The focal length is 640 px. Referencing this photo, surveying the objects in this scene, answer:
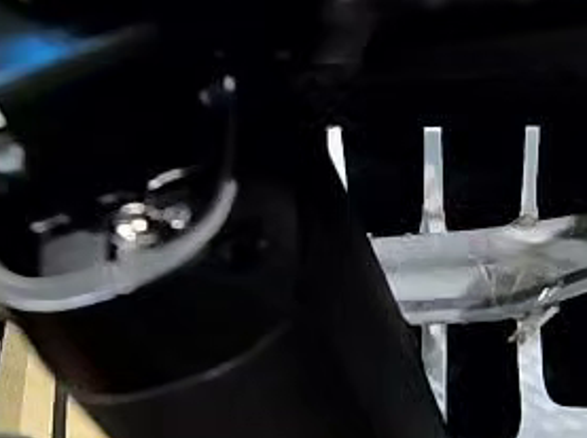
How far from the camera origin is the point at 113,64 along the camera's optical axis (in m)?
0.055

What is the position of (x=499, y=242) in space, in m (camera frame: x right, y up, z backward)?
(0.031, -0.003, -0.095)

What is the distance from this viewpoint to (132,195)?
0.058m

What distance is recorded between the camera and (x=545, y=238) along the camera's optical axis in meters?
0.094

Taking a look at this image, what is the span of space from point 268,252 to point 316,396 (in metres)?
0.014

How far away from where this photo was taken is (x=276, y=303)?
49mm

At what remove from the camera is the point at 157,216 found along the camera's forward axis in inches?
2.06

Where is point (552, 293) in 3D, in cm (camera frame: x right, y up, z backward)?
(4.0, -1.1, -9.4)

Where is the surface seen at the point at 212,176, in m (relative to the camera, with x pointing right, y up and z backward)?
(-0.006, 0.003, -0.051)

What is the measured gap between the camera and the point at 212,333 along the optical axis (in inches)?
1.93

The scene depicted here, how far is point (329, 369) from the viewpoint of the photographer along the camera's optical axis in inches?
2.10

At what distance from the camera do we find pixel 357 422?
0.057m

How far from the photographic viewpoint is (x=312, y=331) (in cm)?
5.1

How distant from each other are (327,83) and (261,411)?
28 mm
